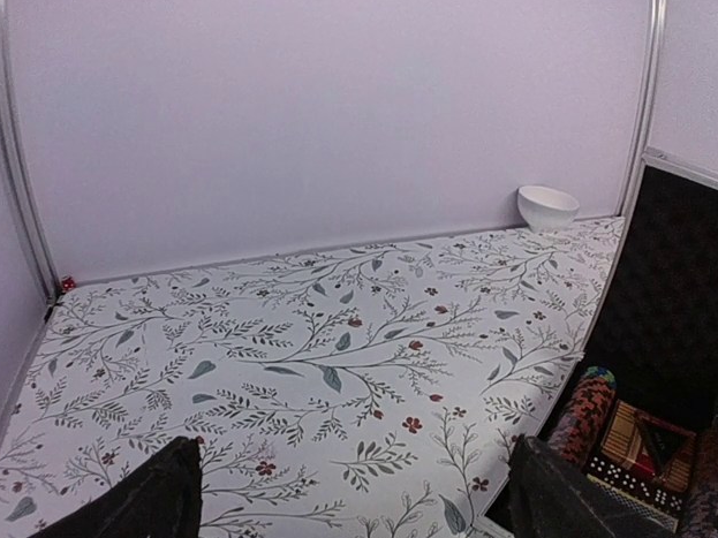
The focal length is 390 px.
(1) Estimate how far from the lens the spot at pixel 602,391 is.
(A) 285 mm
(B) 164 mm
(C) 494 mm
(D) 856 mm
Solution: (A)
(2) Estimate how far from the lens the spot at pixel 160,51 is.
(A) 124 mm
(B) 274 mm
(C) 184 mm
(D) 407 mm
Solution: (D)
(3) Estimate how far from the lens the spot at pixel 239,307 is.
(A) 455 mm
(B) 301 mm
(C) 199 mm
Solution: (A)
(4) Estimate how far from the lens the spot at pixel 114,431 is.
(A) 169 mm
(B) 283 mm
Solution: (B)
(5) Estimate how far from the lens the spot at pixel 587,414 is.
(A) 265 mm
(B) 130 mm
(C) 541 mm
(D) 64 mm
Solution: (A)
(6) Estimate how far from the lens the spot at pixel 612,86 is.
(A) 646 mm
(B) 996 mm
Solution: (A)
